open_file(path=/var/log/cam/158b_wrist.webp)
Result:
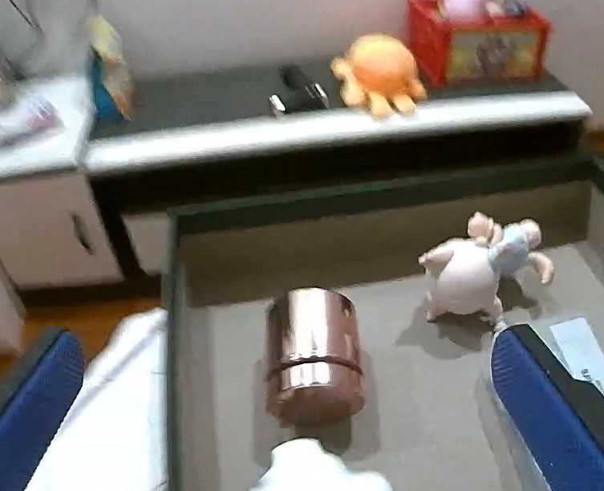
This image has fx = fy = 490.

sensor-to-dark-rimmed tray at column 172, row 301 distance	0.227 m
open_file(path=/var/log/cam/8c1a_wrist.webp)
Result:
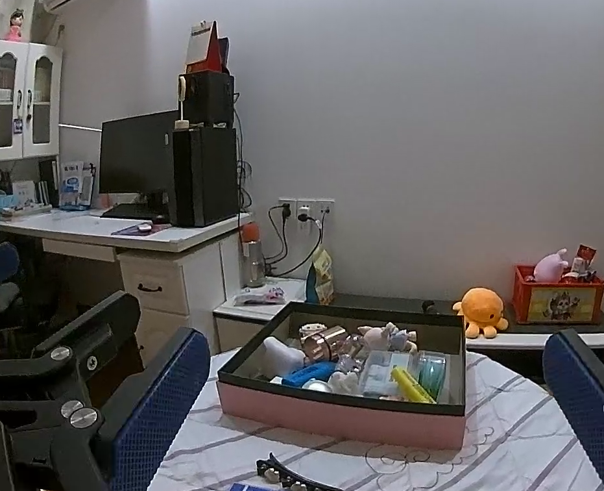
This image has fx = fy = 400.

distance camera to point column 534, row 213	1.322 m
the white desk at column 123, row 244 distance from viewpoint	1.331 m
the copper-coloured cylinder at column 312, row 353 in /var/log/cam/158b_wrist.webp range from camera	0.213 m
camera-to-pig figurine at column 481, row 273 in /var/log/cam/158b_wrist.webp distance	0.242 m
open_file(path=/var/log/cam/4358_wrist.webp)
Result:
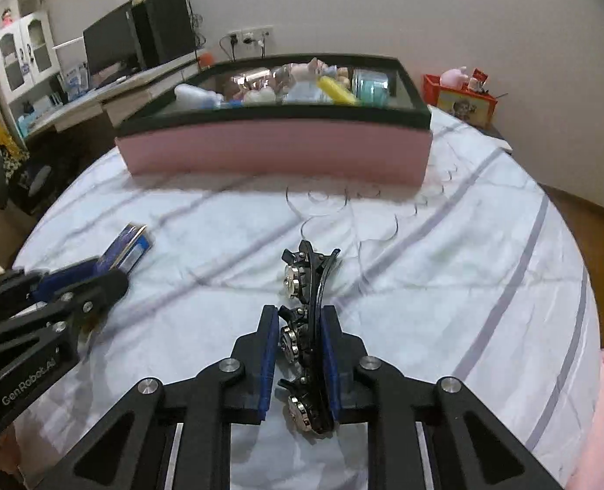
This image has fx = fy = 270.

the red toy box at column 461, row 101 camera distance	0.877 m
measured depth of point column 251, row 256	0.150 m
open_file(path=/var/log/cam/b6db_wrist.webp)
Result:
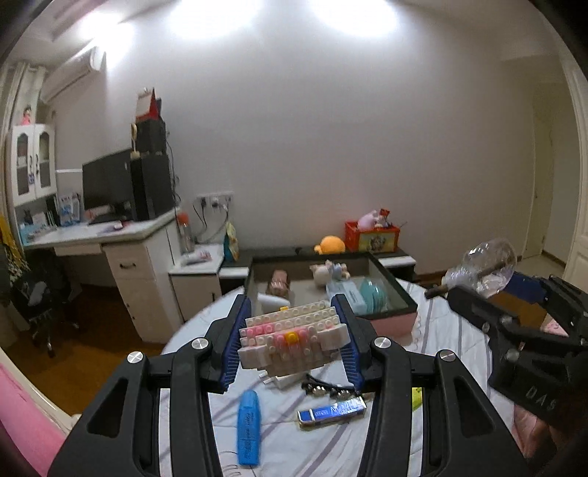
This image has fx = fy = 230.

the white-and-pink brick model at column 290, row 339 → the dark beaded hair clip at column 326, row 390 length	0.223 m
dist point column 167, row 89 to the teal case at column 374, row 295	1.662 m
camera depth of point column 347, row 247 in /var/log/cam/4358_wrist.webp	0.148 m
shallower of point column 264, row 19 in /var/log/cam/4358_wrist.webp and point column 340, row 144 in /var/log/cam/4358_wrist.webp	point column 340, row 144 in /var/log/cam/4358_wrist.webp
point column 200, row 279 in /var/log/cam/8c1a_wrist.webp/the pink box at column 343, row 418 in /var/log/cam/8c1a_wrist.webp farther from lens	point column 200, row 279 in /var/log/cam/8c1a_wrist.webp
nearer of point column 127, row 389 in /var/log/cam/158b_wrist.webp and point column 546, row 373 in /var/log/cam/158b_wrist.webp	point column 546, row 373 in /var/log/cam/158b_wrist.webp
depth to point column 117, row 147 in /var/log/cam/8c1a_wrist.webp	1.746 m
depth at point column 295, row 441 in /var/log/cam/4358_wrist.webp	0.084 m
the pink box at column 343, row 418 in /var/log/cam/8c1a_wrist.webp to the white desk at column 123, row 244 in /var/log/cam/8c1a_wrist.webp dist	1.173 m
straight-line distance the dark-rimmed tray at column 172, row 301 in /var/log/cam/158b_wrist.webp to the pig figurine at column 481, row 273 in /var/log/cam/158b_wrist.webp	0.154 m
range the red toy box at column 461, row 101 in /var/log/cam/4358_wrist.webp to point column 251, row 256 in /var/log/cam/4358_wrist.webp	1.190 m
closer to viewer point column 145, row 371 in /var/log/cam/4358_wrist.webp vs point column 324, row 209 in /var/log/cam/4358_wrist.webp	point column 145, row 371 in /var/log/cam/4358_wrist.webp
